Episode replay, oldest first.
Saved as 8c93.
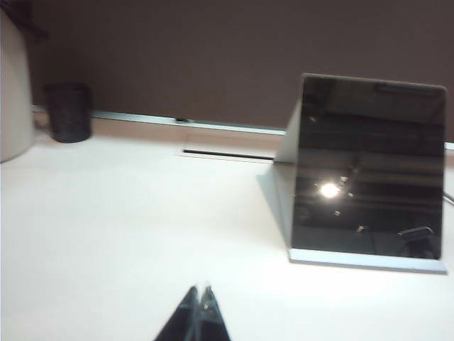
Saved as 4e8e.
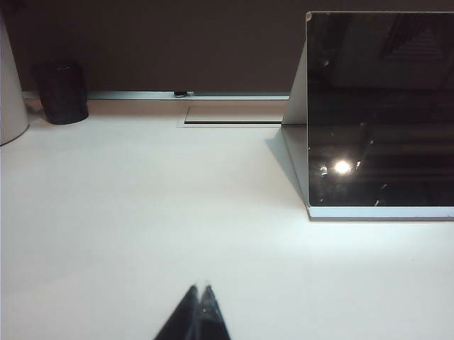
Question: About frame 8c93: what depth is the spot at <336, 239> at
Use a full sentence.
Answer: The spot at <336, 239> is at a depth of 409 millimetres.

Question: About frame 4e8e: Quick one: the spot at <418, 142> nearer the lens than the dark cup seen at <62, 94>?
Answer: Yes.

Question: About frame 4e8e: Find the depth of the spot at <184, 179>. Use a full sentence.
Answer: The distance between the lens and the spot at <184, 179> is 421 millimetres.

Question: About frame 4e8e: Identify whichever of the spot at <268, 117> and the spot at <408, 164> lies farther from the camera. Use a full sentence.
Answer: Of the spot at <268, 117> and the spot at <408, 164>, the one with the larger depth is the spot at <268, 117>.

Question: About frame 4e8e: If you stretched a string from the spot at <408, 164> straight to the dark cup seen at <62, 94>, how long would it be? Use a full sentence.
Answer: Going straight from the spot at <408, 164> to the dark cup seen at <62, 94> covers 537 millimetres.

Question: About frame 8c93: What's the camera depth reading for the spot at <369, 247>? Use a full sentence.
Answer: In camera coordinates, the spot at <369, 247> has a depth of 410 millimetres.

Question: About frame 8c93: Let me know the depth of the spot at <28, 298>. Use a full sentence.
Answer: The scene depth at the spot at <28, 298> is 308 millimetres.

